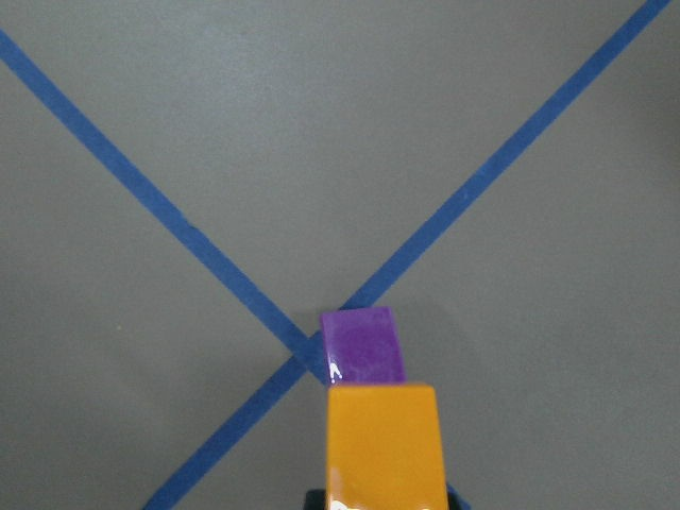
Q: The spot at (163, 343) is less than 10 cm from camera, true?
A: no
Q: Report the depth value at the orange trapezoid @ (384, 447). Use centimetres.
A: The depth is 14 cm.
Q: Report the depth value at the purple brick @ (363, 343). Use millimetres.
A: It's 202 mm away.
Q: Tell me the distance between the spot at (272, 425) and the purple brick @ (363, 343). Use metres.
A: About 0.06 m.
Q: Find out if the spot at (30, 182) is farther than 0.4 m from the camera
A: no
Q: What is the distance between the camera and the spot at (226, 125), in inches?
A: Roughly 9 in from the viewpoint.
